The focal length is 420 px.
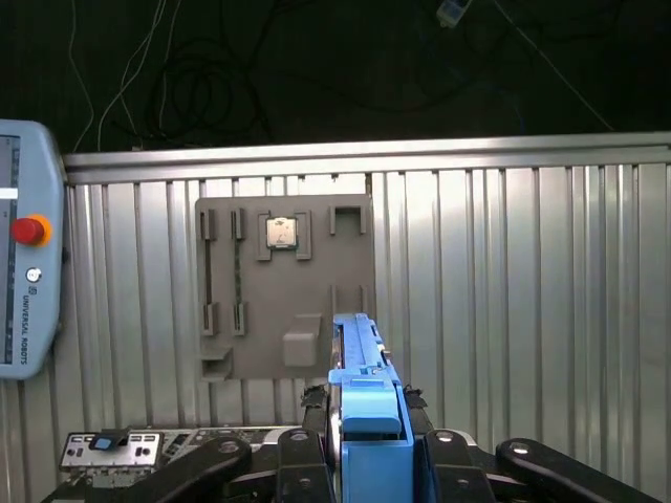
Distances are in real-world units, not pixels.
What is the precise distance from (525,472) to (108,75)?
1.581 meters

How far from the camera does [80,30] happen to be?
4.339 ft

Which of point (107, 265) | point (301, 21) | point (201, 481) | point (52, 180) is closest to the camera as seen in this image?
point (201, 481)

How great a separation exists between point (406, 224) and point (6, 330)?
1.568 ft

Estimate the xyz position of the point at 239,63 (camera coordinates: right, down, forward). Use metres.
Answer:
(-0.303, -0.612, 1.304)

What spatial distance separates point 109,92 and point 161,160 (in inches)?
41.88

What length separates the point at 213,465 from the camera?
98 mm

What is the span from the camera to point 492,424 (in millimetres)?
502

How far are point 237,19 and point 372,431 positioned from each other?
57.46 inches

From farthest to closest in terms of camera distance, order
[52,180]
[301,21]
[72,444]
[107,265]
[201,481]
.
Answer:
[301,21] → [107,265] → [52,180] → [72,444] → [201,481]

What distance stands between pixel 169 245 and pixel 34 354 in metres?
0.194

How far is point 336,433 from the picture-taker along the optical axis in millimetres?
125

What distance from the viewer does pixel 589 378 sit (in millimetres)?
498

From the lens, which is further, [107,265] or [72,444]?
[107,265]

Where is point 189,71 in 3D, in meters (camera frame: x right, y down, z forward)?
(-0.465, -0.589, 1.311)

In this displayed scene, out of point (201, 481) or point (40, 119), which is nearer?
point (201, 481)

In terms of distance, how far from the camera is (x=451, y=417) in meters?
0.502

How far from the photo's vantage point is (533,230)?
0.493 meters

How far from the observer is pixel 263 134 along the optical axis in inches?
51.70

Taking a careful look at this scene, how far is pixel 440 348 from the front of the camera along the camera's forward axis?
1.641 feet

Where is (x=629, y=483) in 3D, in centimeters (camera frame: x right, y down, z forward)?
(36.0, 27.8, 50.2)

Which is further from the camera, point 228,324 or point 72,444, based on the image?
point 228,324

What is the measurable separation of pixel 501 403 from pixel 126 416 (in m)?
0.461
